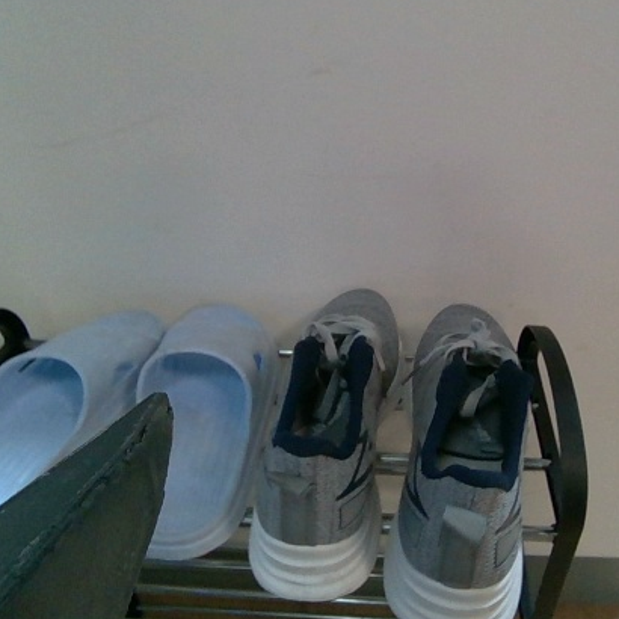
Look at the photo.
distance gripper fingertips→the sneaker at x=314, y=538, in centimeters? Roughly is fine. Say it as you would aloud.
Answer:
Twenty-seven centimetres.
